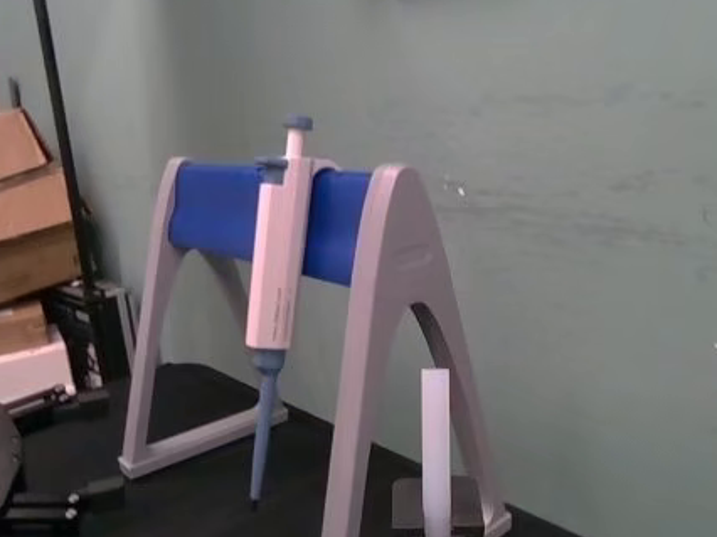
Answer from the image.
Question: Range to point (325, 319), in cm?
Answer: around 108.0 centimeters

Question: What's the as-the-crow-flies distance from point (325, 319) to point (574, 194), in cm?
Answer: around 50.4 centimeters

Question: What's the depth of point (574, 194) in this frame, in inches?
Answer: around 27.4 inches

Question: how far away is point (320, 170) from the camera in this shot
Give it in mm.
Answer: around 421 millimeters

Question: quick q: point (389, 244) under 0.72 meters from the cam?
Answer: yep

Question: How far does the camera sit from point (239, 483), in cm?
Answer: around 57.0 centimeters

